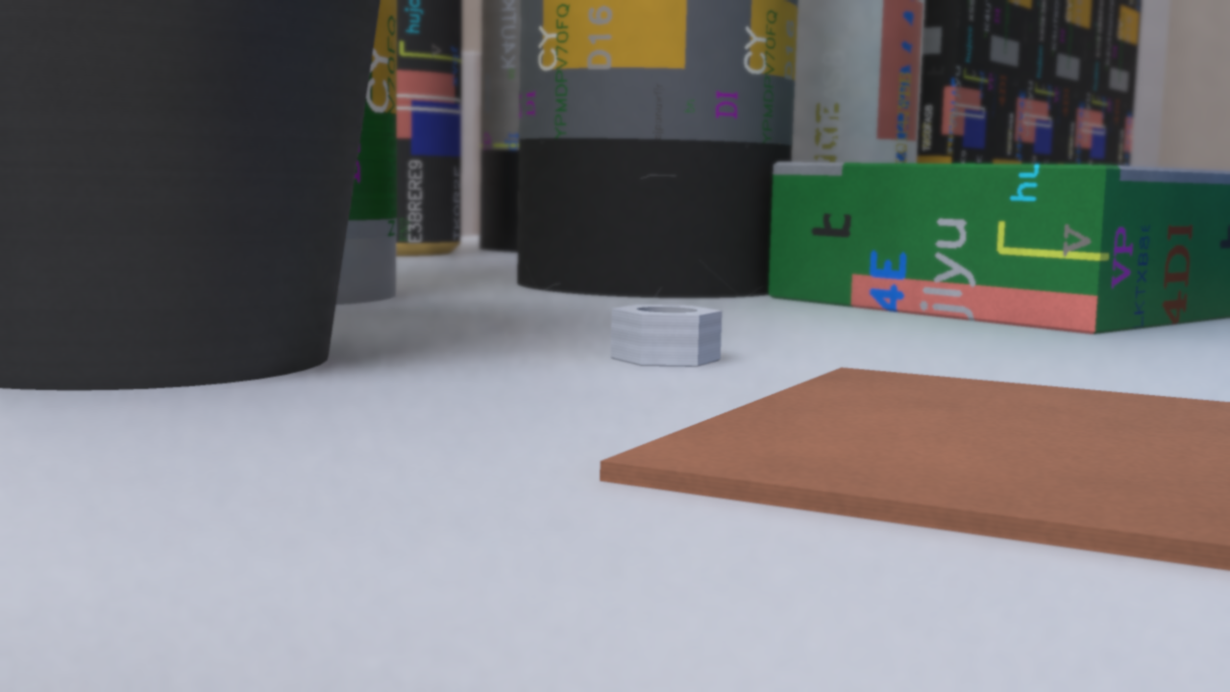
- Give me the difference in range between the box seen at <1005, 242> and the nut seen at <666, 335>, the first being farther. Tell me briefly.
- The box seen at <1005, 242> sits 2.9 inches further back.
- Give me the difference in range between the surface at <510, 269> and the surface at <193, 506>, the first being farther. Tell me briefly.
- The surface at <510, 269> sits 11.9 inches further back.
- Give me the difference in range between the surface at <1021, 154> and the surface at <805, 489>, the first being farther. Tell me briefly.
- The surface at <1021, 154> sits 15.4 inches further back.
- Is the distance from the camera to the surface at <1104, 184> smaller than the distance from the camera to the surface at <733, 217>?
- yes
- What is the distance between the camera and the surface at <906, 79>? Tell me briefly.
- Around 16.5 inches.
